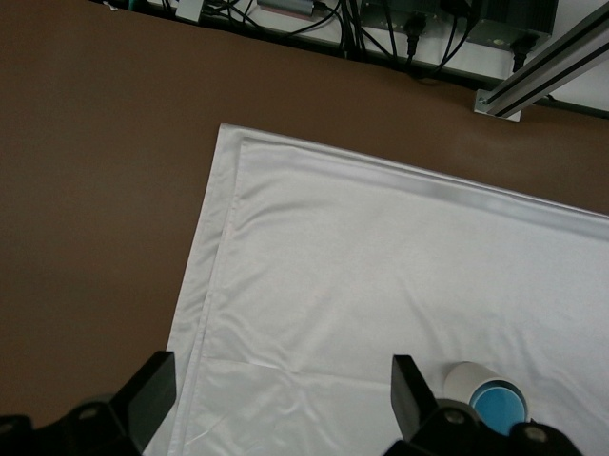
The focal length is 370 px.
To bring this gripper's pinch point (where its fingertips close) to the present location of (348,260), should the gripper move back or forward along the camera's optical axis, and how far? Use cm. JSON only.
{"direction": "forward", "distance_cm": 43.2}

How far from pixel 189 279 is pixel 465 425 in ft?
1.757

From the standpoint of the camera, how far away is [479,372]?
0.551 m

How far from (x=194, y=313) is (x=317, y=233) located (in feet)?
0.761

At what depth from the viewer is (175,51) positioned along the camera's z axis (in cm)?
60.5

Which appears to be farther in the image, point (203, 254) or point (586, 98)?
point (586, 98)

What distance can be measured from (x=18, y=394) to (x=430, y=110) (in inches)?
31.30

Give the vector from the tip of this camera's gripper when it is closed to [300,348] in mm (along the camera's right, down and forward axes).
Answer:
(-1, 122, 421)

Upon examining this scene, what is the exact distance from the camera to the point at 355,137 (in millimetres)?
610

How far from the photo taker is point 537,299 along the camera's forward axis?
23.94 inches

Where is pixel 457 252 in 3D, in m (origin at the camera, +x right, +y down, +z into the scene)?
(0.247, 0.033, 0.606)

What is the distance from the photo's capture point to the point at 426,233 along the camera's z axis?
60.5cm

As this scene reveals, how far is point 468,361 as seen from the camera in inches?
23.57

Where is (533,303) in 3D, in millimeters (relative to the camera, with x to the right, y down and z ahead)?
(375, 119, 607)

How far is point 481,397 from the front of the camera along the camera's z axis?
0.513 metres

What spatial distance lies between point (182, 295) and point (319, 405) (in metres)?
0.278

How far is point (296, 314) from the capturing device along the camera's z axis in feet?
1.928

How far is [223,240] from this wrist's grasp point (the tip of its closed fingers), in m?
0.443

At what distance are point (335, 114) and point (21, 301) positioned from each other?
1.903 ft

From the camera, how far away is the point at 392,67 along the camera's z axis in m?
0.630

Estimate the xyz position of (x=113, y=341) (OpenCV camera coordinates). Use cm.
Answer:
(-30.4, 17.2, 57.4)

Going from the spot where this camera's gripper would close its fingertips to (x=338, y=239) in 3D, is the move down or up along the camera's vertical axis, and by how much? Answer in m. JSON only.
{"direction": "up", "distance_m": 0.050}

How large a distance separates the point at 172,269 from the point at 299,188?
0.785 feet

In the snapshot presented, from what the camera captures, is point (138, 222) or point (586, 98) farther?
point (586, 98)
